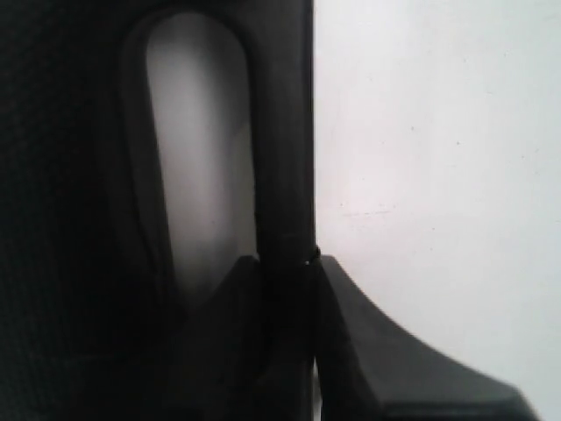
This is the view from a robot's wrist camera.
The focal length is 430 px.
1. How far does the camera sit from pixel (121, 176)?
Approx. 0.112 m
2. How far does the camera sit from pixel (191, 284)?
Approx. 0.145 m
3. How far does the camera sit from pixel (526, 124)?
Approx. 0.142 m
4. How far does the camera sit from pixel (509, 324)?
Approx. 0.173 m
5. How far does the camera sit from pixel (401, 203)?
Approx. 0.147 m
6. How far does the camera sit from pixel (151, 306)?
Approx. 0.124 m
